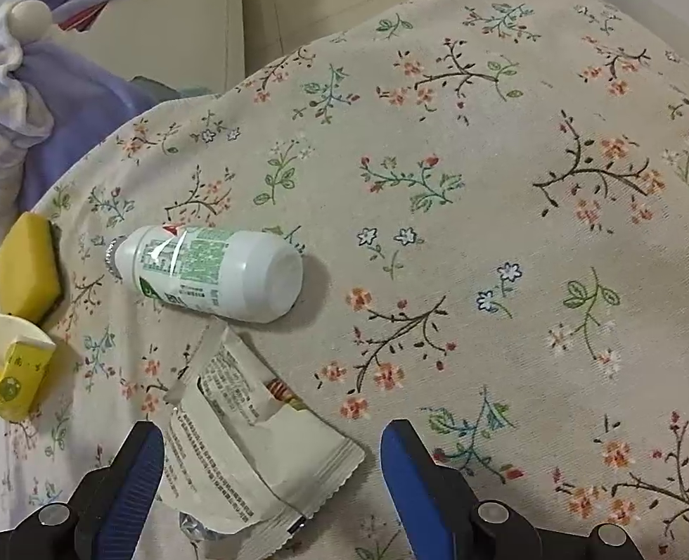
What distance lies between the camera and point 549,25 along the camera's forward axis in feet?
0.667

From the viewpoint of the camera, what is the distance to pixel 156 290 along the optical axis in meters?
0.198

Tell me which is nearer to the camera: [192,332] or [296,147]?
[192,332]

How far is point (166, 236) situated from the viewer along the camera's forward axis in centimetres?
20.2

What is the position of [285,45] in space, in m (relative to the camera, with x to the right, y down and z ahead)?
(-0.123, -0.585, 0.959)

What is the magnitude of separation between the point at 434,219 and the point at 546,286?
2.22 inches

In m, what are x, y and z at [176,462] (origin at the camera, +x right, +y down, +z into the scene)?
(-0.077, 0.086, 0.180)

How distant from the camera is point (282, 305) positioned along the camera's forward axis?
0.605 feet

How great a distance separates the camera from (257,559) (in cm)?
14.6

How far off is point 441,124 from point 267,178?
0.099 metres

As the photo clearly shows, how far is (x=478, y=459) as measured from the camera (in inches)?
5.35

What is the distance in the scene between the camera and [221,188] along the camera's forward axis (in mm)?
247

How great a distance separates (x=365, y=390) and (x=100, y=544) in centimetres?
11.7

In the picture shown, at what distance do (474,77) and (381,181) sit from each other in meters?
0.073

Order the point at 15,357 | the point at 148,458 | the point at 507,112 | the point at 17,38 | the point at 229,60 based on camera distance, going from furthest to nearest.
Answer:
1. the point at 229,60
2. the point at 17,38
3. the point at 15,357
4. the point at 507,112
5. the point at 148,458

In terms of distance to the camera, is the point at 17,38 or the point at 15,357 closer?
the point at 15,357

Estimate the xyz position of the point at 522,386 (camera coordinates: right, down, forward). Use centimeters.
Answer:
(6.4, 3.6, 14.1)

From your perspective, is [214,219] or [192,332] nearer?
[192,332]

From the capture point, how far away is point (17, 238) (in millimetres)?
272

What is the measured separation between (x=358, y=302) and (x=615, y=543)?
5.31 inches

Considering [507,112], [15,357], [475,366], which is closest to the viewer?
[475,366]

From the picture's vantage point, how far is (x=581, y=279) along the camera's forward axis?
0.485 ft

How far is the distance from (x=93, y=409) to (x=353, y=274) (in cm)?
16.9
